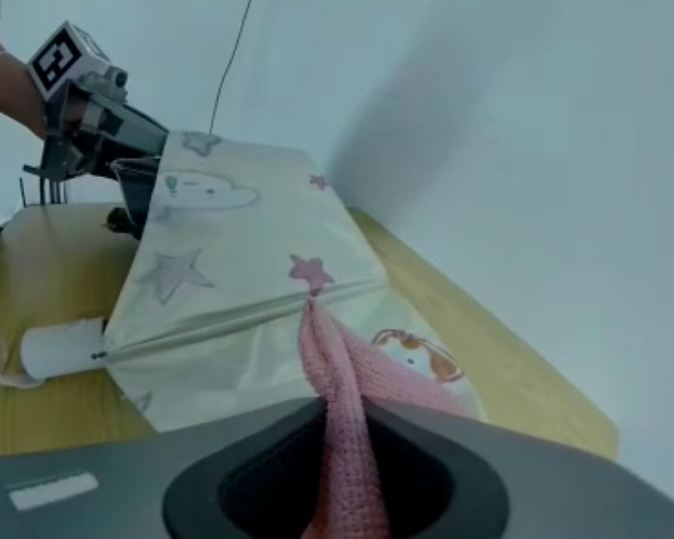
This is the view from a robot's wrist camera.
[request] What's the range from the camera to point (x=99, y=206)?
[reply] About 311 millimeters
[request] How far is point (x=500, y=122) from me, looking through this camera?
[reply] About 334 millimeters
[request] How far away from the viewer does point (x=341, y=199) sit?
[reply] About 650 millimeters
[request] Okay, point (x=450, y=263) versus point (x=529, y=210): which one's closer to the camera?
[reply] Point (x=529, y=210)
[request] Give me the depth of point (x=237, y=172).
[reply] About 227 millimeters
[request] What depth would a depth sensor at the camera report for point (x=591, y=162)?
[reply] About 247 millimeters
